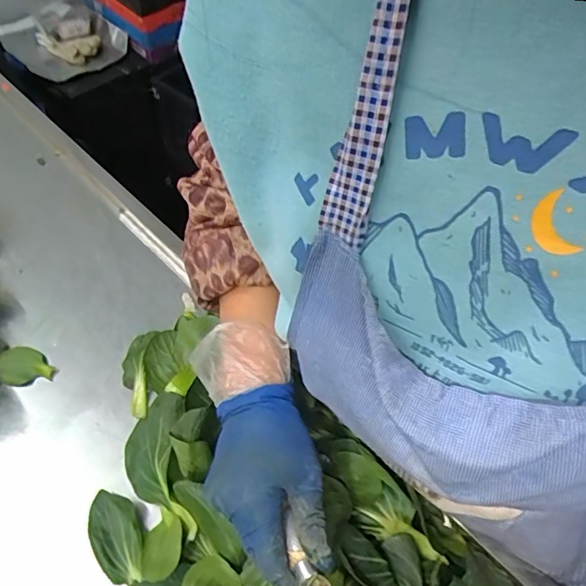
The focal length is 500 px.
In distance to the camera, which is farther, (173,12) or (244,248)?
(173,12)

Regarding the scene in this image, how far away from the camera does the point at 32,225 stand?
633mm

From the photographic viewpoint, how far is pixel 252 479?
0.309 m

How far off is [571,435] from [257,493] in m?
0.178

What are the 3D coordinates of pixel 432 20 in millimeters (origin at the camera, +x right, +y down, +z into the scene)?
(52, -102, 189)

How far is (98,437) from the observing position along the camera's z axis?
470 mm

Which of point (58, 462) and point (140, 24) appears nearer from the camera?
point (58, 462)

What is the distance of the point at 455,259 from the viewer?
220mm

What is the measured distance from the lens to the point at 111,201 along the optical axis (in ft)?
2.090

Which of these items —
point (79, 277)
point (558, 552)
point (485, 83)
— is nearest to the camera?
point (485, 83)

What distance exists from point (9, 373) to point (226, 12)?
409mm

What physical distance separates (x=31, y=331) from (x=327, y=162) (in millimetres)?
418

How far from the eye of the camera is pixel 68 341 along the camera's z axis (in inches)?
20.55

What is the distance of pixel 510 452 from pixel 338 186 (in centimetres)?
14.2

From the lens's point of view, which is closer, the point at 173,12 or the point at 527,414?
the point at 527,414

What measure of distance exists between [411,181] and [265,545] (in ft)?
0.738

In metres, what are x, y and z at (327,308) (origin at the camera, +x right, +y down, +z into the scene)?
(0.019, 0.008, 0.282)

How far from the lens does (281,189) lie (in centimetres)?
27.5

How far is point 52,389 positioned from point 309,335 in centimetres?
31.7

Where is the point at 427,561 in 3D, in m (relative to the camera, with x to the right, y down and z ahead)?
(0.103, 0.206, 0.388)

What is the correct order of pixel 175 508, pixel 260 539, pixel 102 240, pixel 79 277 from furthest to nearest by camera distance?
pixel 102 240
pixel 79 277
pixel 175 508
pixel 260 539

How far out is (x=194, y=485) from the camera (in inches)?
15.10

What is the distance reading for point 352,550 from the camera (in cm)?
35.5
